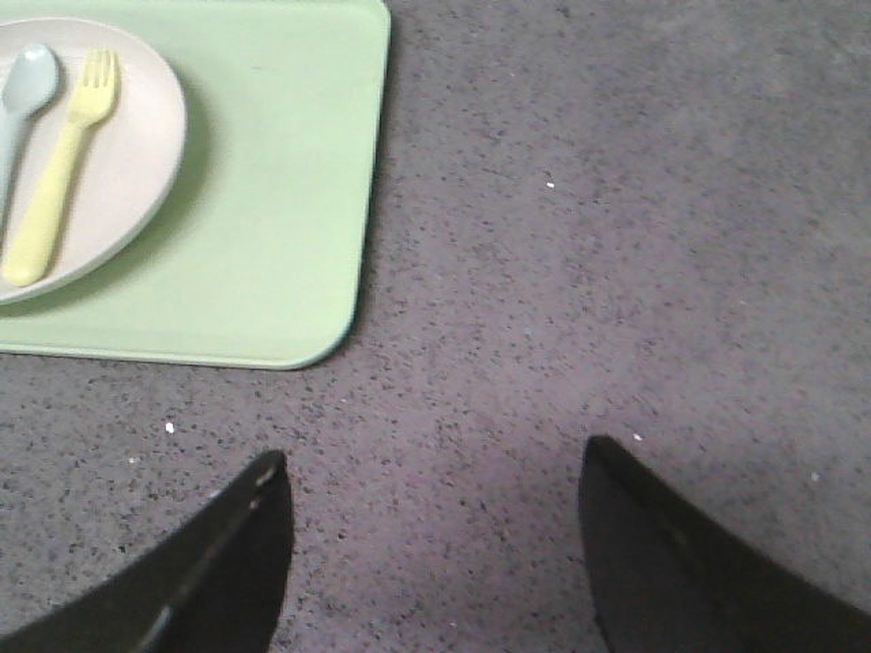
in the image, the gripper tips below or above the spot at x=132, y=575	above
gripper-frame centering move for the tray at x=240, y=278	left by 0.10 m, then down by 0.04 m
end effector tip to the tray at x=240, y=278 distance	0.26 m
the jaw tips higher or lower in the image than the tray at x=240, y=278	lower
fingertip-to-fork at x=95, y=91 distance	0.39 m
